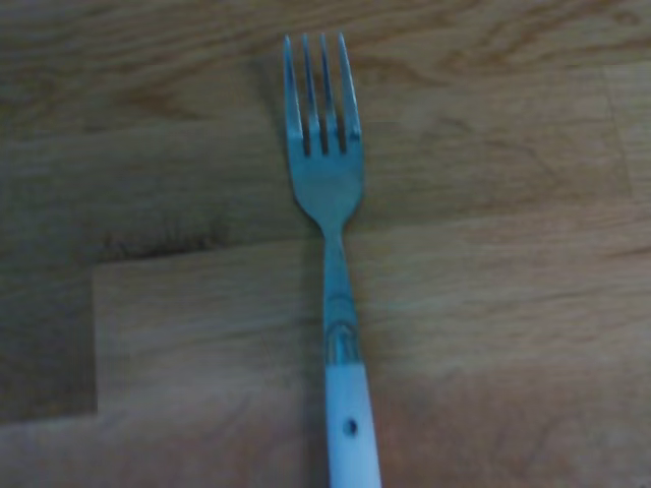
### distance camera pixel (526,278)
218 millimeters

### distance camera pixel (74,307)
223 millimeters

### distance camera pixel (548,196)
224 millimeters

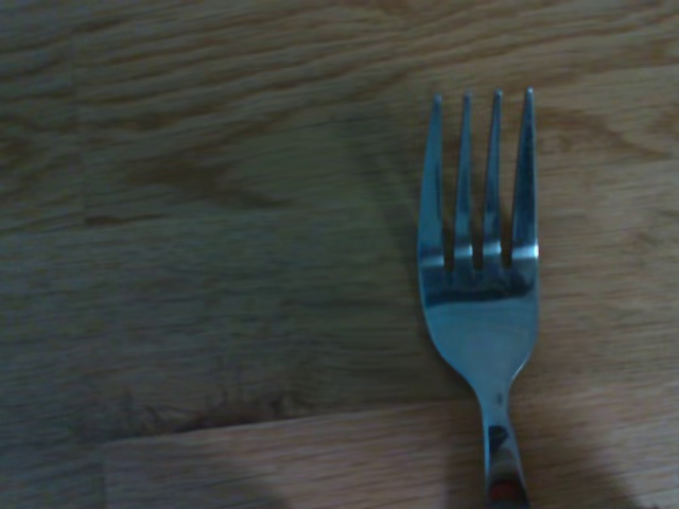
### distance camera pixel (395,32)
159 millimeters

### distance camera pixel (542,124)
156 millimeters

### distance camera pixel (117,415)
148 millimeters

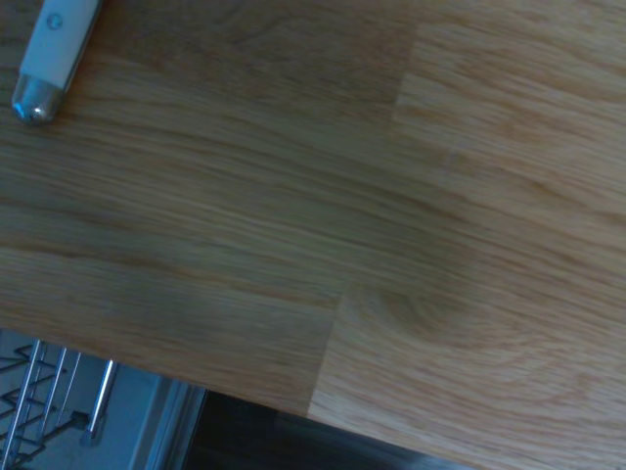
### distance camera pixel (123,125)
220 millimeters

### distance camera pixel (374,234)
221 millimeters

### distance camera pixel (130,203)
220 millimeters

